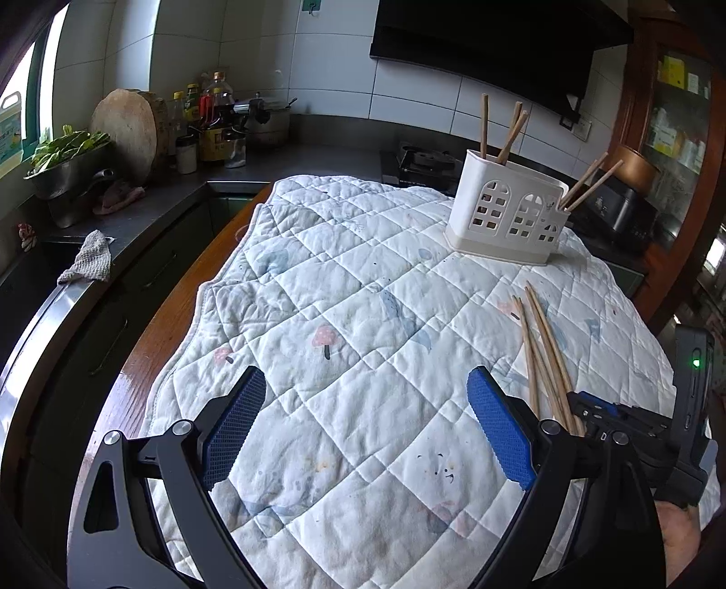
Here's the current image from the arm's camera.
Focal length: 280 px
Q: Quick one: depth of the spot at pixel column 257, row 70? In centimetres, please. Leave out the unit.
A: 77.9
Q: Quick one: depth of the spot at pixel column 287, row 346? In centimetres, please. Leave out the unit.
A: 23.0
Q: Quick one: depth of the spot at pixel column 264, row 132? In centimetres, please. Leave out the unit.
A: 78.1
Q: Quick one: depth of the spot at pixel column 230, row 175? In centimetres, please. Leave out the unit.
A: 61.9
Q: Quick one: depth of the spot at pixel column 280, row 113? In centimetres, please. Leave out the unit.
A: 77.1
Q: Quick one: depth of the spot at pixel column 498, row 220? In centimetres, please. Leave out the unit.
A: 36.0
